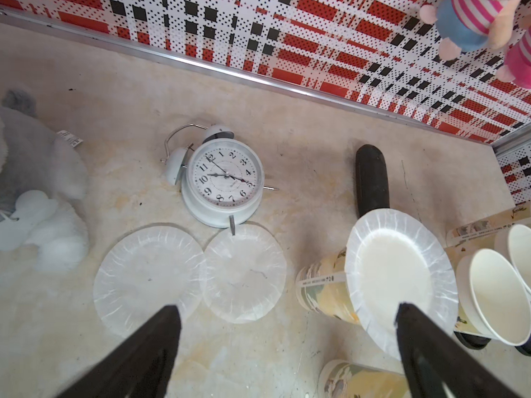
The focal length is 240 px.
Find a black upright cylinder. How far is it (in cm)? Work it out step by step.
Location: (372, 176)
Endpoints: (354, 181), (388, 179)
Apparent size = √((388 − 354)² + (181 − 179)²) = 34 px
True size ≈ 6.3 cm
Distance from the camera = focal length × true size ÷ apparent size = 240 × 6.3 ÷ 34 = 44.5 cm
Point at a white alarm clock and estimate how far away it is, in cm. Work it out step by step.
Location: (224, 179)
Endpoints: (184, 201), (242, 143)
Apparent size = √((242 − 184)² + (201 − 143)²) = 82 px
True size ≈ 11.0 cm
Distance from the camera = focal length × true size ÷ apparent size = 240 × 11.0 ÷ 82 = 32.2 cm
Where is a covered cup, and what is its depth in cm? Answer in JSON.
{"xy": [323, 291], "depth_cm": 26.2}
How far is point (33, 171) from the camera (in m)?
0.212
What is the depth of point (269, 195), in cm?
39.3
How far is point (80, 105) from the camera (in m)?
0.341
